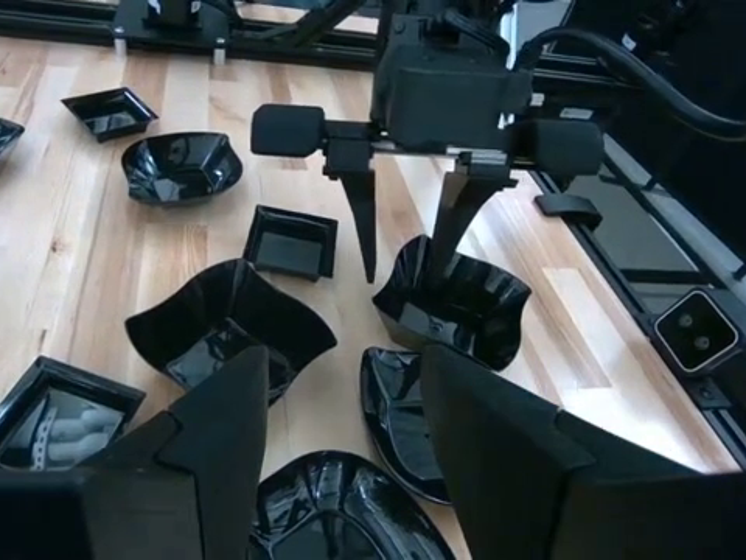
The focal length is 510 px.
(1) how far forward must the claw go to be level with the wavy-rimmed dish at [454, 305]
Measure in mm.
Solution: 209 mm
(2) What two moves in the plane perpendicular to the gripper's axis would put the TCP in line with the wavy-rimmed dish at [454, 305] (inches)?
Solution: right by 3.5 in, then down by 2.7 in
